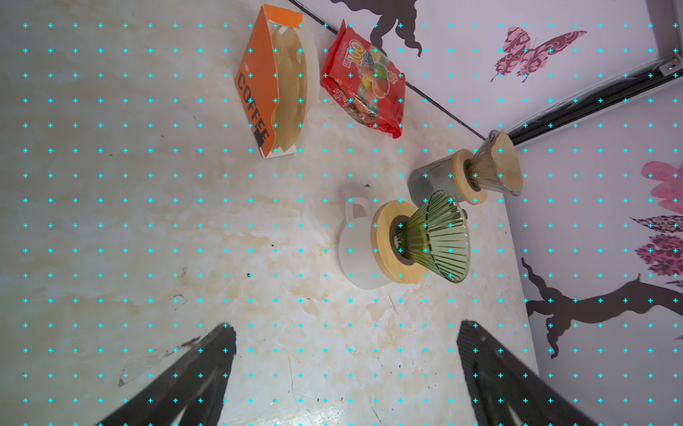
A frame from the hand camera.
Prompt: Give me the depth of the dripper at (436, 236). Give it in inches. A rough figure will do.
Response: About 11 in from the camera.

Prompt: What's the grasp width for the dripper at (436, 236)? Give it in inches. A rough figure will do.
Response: 3 in wide.

